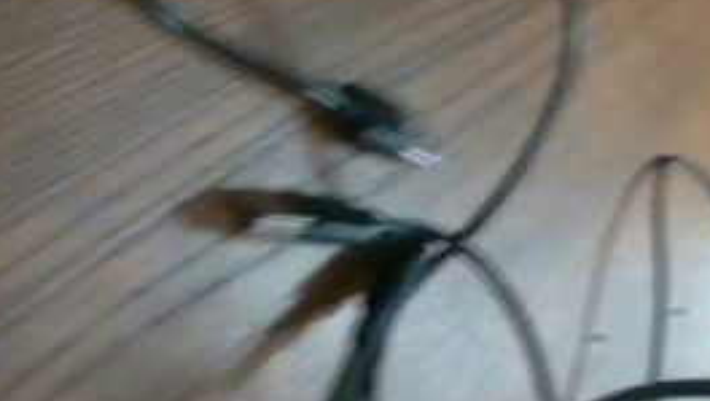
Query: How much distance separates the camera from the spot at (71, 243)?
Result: approx. 0.164 meters
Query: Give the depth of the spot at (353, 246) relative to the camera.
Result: approx. 0.214 meters
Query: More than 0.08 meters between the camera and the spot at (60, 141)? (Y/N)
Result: Y
